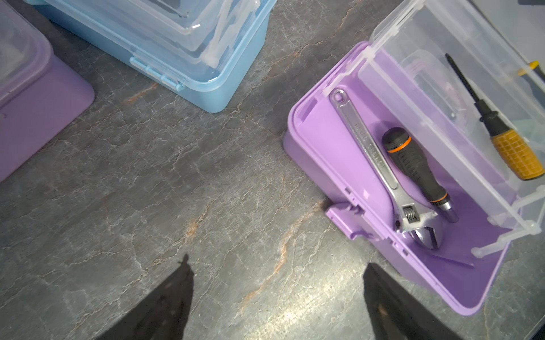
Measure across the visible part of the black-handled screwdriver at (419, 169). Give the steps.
True size ≈ 13.0 cm
Opposite edges: (387, 131), (452, 208)
Size in pixels = √((452 − 387)² + (208 − 131)²) = 101 px
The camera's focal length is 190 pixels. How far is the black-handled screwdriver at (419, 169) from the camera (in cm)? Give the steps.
Distance = focal length × true size ÷ size in pixels = 190 × 13.0 ÷ 101 = 24.5 cm
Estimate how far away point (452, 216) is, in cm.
25.9
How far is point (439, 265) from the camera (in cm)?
23.7
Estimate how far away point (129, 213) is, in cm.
21.8
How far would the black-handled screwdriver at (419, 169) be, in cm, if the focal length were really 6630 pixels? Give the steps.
Distance = focal length × true size ÷ size in pixels = 6630 × 13.0 ÷ 101 = 853.4 cm
